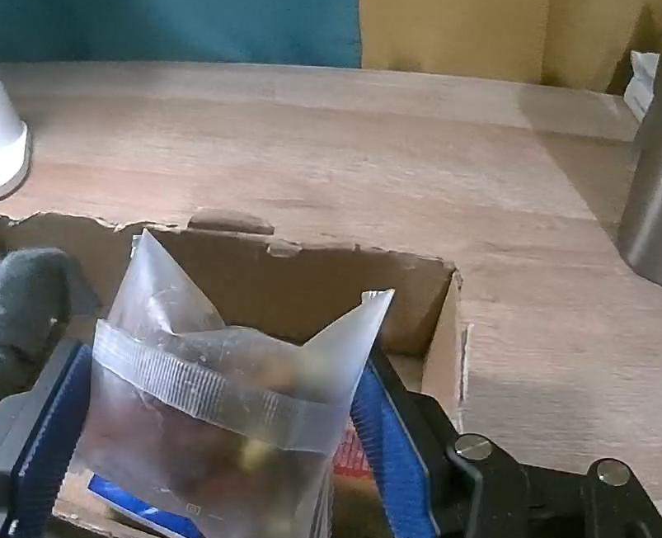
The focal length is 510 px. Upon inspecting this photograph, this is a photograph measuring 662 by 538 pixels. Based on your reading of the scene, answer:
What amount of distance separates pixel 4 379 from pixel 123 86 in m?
0.32

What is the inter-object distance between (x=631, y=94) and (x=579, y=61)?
0.189 ft

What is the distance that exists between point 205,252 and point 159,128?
214 mm

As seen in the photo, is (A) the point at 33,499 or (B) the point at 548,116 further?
(B) the point at 548,116

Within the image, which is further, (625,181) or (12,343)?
(625,181)

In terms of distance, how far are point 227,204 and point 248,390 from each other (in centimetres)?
23.5

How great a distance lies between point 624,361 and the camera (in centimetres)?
24.2

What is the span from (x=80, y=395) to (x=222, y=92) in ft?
1.19

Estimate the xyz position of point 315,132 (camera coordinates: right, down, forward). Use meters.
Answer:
(-0.010, -0.101, 0.371)

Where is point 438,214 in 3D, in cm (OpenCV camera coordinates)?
(6.8, -3.3, 31.4)

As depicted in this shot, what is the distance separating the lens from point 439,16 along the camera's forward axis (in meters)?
0.37

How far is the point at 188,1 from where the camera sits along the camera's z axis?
0.39 m

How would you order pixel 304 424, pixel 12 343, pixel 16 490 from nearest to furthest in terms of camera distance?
pixel 16 490, pixel 304 424, pixel 12 343

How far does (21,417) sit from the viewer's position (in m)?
0.08

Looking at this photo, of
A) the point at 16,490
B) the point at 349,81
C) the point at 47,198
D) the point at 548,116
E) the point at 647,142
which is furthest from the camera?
the point at 349,81

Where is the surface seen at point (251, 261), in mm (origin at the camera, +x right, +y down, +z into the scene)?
(-33, -3, 210)

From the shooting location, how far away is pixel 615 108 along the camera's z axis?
39.2 cm

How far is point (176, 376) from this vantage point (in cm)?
10.5

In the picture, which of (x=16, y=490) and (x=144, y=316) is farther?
(x=144, y=316)

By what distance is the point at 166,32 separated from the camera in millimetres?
420

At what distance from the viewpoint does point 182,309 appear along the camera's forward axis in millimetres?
118

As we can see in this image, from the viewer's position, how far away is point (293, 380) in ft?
0.34

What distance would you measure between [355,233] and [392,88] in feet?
0.56
